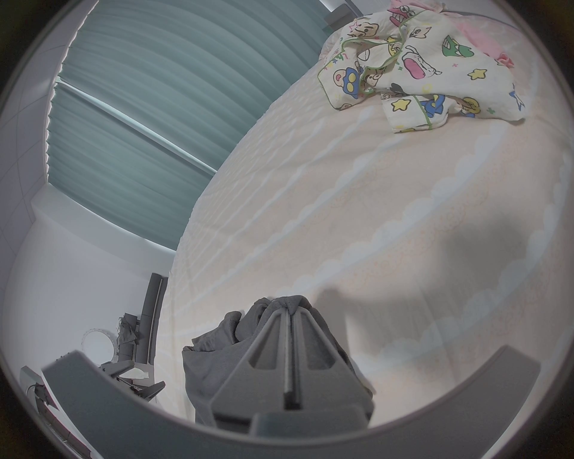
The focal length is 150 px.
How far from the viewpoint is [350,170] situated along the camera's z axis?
15.4cm

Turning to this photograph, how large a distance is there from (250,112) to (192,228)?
1071 millimetres

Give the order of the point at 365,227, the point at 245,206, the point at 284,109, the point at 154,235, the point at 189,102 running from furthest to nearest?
the point at 154,235 > the point at 189,102 > the point at 284,109 > the point at 245,206 > the point at 365,227

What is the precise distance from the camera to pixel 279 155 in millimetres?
312

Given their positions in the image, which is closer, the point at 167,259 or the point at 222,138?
the point at 222,138

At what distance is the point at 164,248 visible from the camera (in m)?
2.012

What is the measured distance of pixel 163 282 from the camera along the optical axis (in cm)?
176.9

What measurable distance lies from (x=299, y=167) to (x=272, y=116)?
55.5 cm

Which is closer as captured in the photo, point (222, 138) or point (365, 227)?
point (365, 227)

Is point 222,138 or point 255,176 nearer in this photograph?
point 255,176

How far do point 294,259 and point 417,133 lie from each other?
181 millimetres

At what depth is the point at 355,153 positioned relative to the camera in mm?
158

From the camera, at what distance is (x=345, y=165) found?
0.163 metres

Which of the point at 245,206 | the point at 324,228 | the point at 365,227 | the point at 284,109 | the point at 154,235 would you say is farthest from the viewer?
the point at 154,235

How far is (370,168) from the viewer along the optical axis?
137 mm

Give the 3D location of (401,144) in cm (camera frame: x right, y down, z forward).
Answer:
(11.2, -8.2, 11.7)

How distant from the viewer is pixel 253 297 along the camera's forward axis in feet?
0.604

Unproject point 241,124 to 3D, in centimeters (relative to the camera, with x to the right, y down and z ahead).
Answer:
(-39.6, -92.9, 117.6)

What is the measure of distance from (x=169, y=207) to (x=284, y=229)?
206.1cm

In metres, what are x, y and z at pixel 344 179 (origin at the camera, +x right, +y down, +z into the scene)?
(0.062, -0.053, 0.156)

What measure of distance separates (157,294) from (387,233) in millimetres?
2517

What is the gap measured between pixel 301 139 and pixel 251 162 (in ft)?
0.758

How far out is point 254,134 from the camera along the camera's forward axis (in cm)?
68.1
